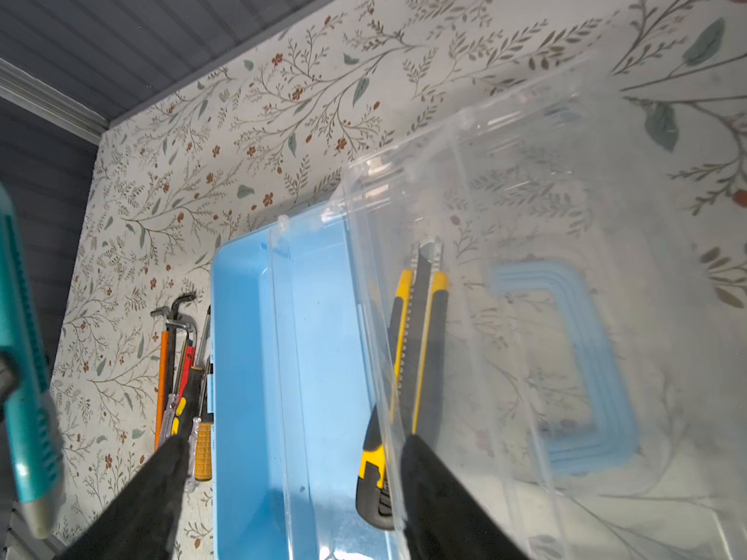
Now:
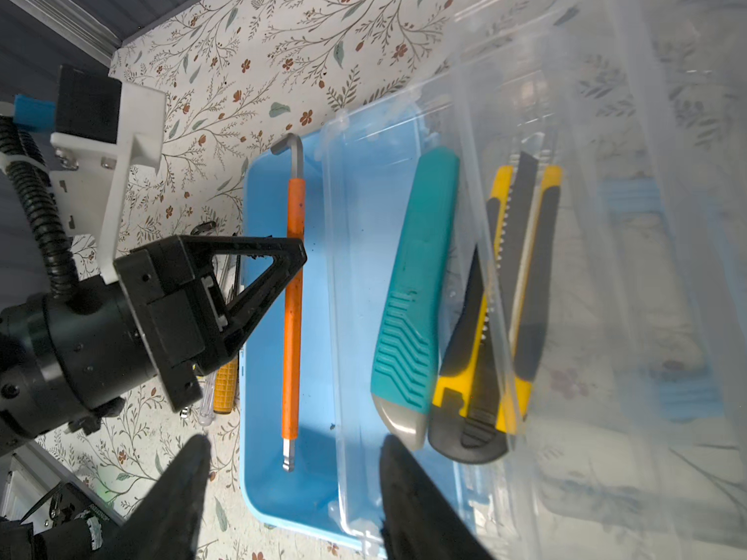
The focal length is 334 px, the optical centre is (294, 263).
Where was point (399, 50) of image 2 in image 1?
[340, 143]
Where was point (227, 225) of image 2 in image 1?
[205, 296]
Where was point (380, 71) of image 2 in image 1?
[326, 161]
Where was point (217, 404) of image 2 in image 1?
[198, 472]
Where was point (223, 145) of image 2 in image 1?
[199, 222]
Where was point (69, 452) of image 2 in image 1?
[63, 524]
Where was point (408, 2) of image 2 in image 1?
[345, 102]
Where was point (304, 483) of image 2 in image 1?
[276, 547]
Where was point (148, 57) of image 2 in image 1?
[132, 139]
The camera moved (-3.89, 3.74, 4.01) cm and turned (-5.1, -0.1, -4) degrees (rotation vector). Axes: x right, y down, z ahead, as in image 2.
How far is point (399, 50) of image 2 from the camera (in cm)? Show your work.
Same point in image 1: (340, 143)
Lens distortion: small, but non-square pixels can throw off triangulation
Depth by eye ≈ 31.9 cm
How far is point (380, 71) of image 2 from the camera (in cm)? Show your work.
Same point in image 1: (326, 161)
Lens distortion: small, but non-square pixels can throw off triangulation
Depth by eye ≈ 32.6 cm
